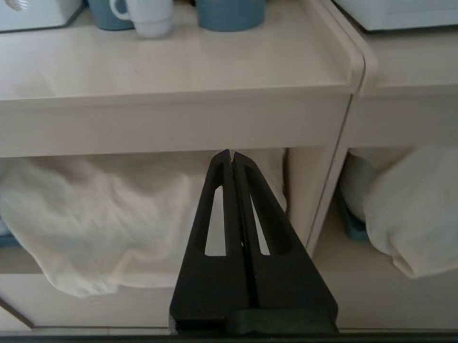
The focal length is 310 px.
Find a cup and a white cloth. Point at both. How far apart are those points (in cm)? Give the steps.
Cup: at (159, 24), depth ≈ 49.1 cm
White cloth: at (97, 208), depth ≈ 70.6 cm
Difference in the image plane ≈ 36.3 cm
Depth difference = 70.6 - 49.1 = 21.5 cm
Total distance = √(difference in the image plane² + depth difference²) = √(36.3² + 21.5²) = 42.2 cm
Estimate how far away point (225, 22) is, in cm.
49.8
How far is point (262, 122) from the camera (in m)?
0.411
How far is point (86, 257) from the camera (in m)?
0.760
